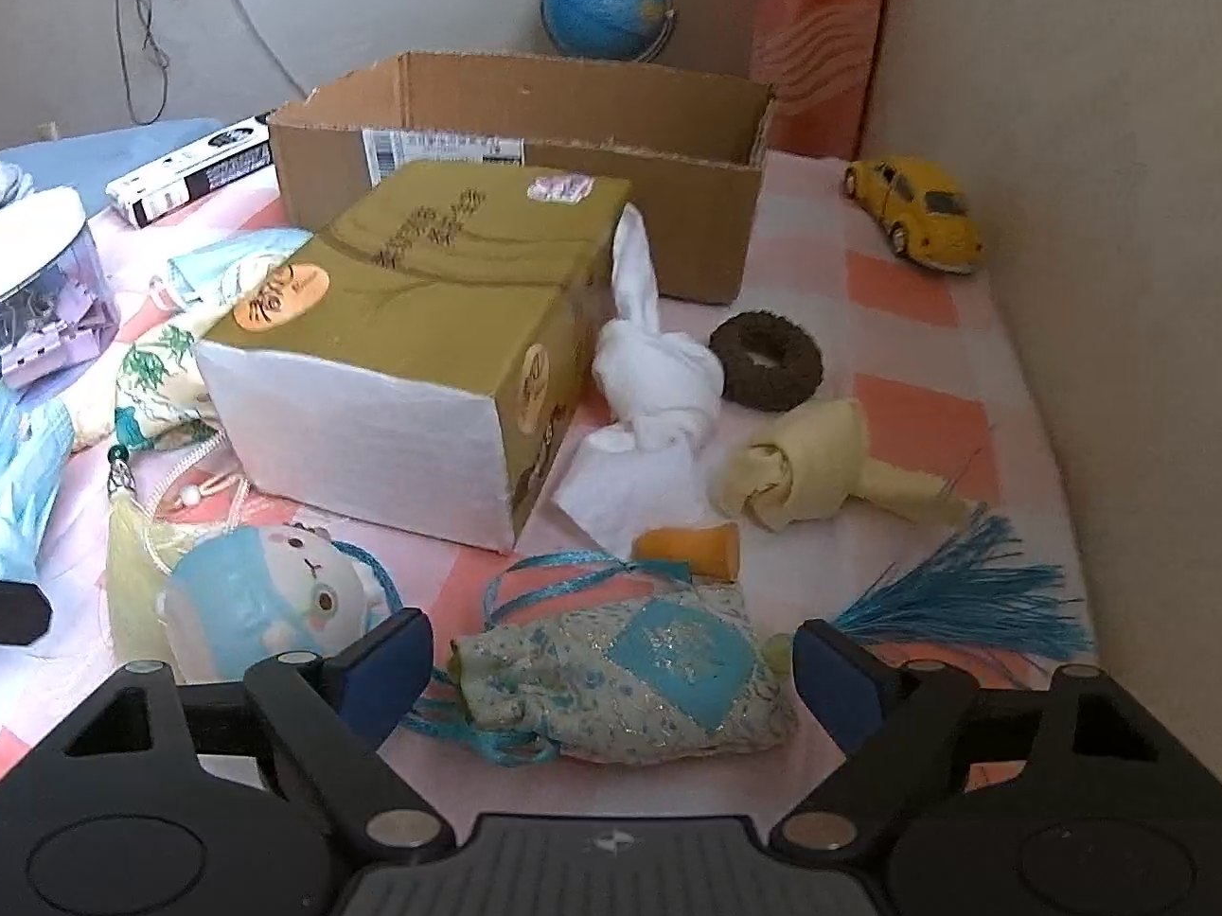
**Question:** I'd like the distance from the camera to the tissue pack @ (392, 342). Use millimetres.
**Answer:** about 165 mm

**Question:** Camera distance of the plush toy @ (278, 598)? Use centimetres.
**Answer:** about 13.1 cm

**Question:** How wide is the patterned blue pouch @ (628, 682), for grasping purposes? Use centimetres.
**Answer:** about 7.1 cm

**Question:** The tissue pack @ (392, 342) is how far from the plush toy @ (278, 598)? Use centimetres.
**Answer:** about 6.8 cm

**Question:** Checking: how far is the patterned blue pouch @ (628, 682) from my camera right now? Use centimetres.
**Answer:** about 14.4 cm

